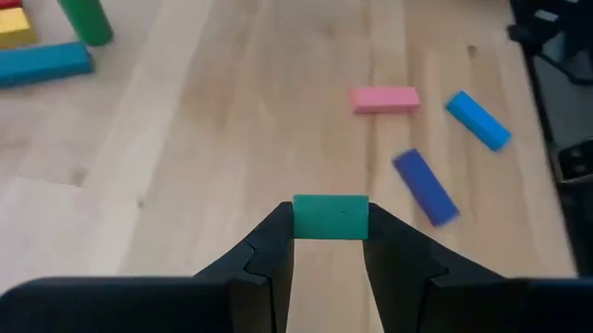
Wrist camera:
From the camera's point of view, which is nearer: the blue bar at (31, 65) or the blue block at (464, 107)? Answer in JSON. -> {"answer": "blue bar"}
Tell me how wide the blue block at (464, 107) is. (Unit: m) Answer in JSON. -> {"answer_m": 0.028}
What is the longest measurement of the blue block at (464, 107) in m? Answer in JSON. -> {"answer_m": 0.075}
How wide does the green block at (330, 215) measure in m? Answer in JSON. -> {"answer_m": 0.014}
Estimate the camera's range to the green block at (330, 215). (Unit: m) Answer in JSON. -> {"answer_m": 0.093}
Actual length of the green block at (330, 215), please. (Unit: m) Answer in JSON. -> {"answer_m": 0.023}
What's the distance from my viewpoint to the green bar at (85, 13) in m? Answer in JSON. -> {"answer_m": 0.247}
